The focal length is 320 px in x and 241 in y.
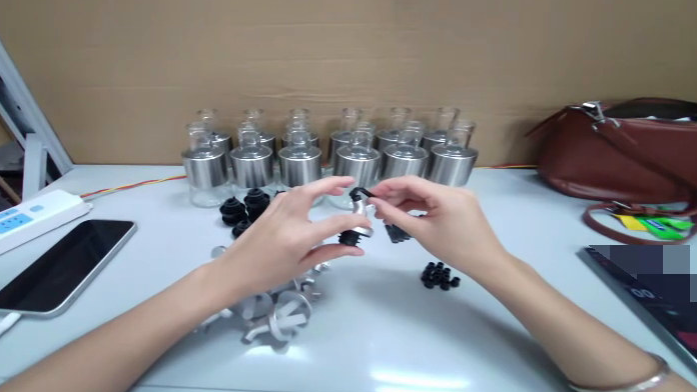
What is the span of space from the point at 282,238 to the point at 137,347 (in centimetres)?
13.6

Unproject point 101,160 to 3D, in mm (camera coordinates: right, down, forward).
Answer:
(-454, -82, 500)

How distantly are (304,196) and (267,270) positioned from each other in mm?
77

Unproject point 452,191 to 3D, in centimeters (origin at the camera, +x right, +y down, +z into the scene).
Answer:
(7.6, -0.7, 26.1)

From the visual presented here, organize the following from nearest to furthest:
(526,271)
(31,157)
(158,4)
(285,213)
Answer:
(285,213), (526,271), (158,4), (31,157)

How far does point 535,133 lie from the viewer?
1.644 feet

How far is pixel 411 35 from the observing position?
40.2 cm

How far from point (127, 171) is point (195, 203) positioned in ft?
0.706

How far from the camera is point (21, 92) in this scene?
36.3cm

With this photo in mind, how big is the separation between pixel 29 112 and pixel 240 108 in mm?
330

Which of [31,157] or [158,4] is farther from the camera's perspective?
[31,157]

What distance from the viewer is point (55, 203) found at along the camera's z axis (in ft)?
1.170

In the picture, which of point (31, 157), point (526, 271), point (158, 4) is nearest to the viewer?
point (526, 271)

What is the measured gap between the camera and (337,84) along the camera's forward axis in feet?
1.457

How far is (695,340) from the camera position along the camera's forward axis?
330mm

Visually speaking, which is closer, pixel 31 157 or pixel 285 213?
pixel 285 213

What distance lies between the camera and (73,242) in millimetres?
572

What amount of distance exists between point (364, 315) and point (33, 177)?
0.569 m

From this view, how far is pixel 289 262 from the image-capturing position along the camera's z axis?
23.9 centimetres

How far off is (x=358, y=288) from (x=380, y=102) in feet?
1.111

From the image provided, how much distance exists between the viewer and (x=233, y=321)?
277 mm

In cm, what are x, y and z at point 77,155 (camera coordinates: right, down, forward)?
(-49.0, -9.3, 48.4)
